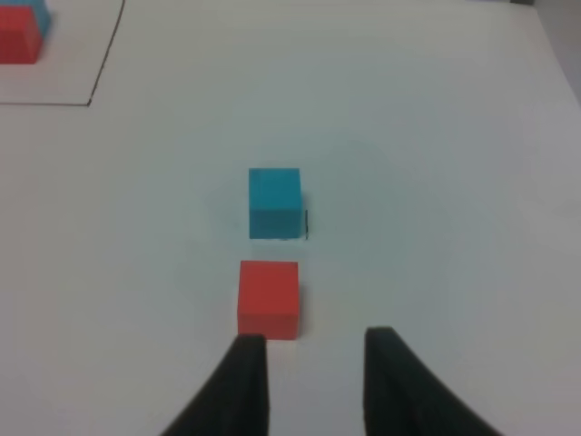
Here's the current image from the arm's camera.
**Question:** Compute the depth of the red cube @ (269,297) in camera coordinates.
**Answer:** About 36.7cm.

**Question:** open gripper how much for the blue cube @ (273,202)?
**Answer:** About 4.1cm.

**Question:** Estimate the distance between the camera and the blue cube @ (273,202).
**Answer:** About 41.6cm.

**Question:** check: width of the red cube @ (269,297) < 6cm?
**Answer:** Yes.

